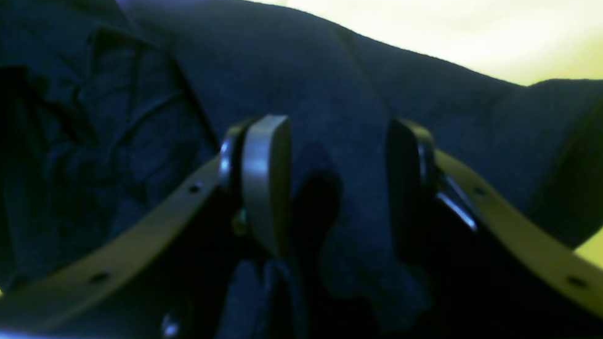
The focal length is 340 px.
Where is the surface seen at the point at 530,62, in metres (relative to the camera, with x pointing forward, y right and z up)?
(0.133, 0.098, 0.046)

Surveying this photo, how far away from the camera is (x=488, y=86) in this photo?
11.2cm

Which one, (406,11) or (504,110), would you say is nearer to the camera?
(504,110)

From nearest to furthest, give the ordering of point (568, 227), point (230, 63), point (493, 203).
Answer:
point (493, 203) → point (568, 227) → point (230, 63)

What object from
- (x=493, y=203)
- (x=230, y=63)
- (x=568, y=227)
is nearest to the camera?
(x=493, y=203)

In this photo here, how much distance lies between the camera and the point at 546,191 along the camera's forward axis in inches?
3.73

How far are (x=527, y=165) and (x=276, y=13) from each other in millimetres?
112

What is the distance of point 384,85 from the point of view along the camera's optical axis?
126mm

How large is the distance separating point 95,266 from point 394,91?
104 mm

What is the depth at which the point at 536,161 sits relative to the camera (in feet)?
0.32

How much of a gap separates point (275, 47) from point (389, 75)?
4.7 cm

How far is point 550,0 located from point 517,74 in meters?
0.04

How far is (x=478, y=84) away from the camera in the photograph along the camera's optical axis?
113 mm

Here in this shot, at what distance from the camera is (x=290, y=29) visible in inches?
5.39

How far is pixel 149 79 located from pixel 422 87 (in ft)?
0.38

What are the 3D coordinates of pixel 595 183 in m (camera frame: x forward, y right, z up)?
(0.098, 0.093, -0.004)

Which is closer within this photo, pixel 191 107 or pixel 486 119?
pixel 486 119

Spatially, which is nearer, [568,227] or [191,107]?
[568,227]

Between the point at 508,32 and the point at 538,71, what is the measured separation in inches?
0.85

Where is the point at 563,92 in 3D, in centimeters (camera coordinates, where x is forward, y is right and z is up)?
(9.8, 8.3, 2.4)

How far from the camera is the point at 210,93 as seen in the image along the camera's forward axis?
0.484 feet

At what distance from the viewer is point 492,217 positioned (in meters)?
0.07

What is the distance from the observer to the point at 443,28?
0.15 m
